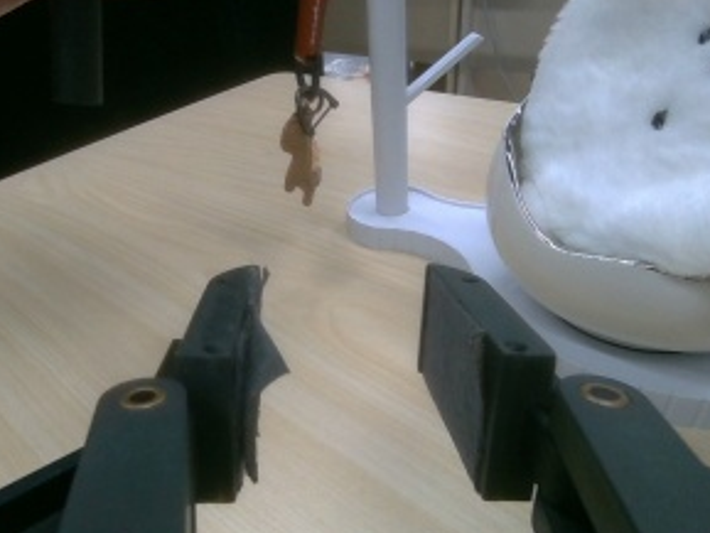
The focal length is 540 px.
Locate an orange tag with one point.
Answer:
(310, 13)

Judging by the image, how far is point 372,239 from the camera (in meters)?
0.327

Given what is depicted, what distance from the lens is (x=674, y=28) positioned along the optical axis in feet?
0.643

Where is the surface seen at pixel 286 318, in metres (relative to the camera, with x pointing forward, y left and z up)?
(0.279, 0.037, -0.027)

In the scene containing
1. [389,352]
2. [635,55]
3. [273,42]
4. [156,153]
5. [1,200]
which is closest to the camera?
[635,55]

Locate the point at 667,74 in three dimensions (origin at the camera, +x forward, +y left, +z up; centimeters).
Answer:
(19.7, -10.7, 6.6)

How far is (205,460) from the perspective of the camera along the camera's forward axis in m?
0.074

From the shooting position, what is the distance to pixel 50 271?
32.6 cm

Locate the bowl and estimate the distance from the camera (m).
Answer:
(622,303), 0.192 m

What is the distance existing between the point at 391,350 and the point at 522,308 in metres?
0.062

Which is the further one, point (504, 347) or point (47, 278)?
point (47, 278)

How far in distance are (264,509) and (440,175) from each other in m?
0.280

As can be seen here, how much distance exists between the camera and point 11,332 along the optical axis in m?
0.277

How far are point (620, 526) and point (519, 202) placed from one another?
16.5 centimetres

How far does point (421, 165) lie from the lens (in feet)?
1.383

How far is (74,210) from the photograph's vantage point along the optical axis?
1.296ft

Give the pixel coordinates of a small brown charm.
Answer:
[303, 163]

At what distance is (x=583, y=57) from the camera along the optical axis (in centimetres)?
21.7

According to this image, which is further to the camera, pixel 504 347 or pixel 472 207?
pixel 472 207

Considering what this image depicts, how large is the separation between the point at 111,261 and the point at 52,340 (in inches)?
2.93
